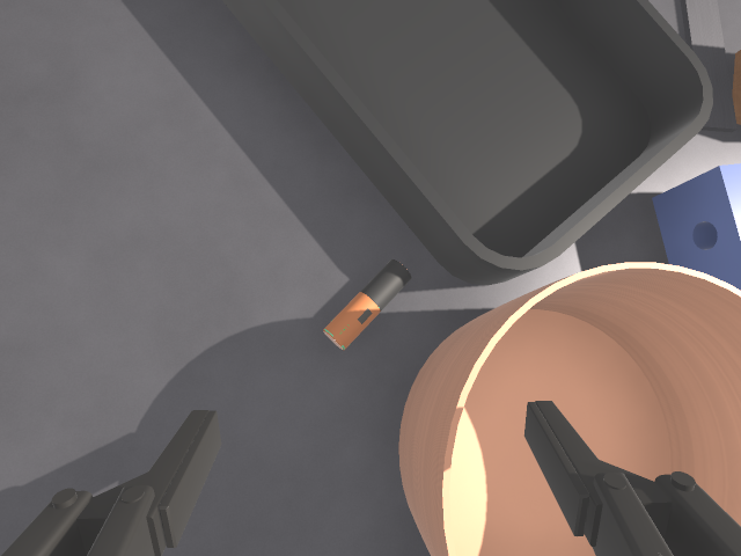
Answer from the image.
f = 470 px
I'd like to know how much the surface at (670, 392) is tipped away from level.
85°
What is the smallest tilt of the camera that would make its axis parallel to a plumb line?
14°
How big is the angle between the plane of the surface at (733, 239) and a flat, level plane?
89°
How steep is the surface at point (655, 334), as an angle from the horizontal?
86°
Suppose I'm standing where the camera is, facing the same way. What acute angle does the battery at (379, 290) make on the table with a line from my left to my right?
47°
